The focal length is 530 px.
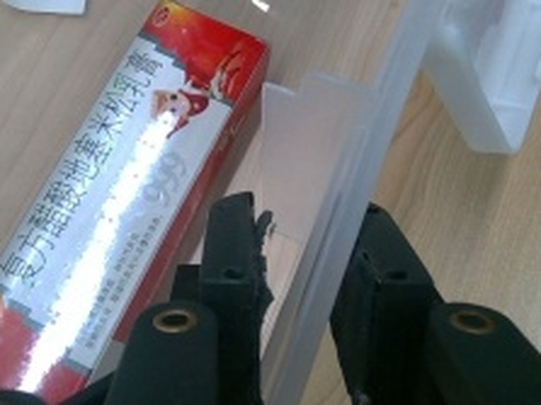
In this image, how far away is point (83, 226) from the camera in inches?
6.11

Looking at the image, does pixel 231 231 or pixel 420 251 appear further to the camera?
pixel 420 251

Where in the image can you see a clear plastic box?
(357, 175)

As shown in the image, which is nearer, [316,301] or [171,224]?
[316,301]

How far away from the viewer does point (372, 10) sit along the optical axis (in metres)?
0.213

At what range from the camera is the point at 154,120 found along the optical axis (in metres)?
0.167

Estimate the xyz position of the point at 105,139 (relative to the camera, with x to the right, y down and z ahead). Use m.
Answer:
(-0.052, -0.020, 0.163)

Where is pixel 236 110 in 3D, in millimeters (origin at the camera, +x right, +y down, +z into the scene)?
(-11, -30, 173)

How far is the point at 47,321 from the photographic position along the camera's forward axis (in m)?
0.147

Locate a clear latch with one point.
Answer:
(513, 32)

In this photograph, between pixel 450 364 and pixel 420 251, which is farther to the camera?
pixel 420 251

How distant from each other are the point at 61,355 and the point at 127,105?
0.258ft

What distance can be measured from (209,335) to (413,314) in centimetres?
2.9

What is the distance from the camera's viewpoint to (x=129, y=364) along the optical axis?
0.063 metres

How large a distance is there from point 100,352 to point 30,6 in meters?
0.142

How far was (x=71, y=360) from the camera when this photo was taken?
0.145 m

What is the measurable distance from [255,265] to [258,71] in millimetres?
111

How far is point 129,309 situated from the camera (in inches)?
5.94

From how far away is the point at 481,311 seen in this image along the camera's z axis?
0.243 feet
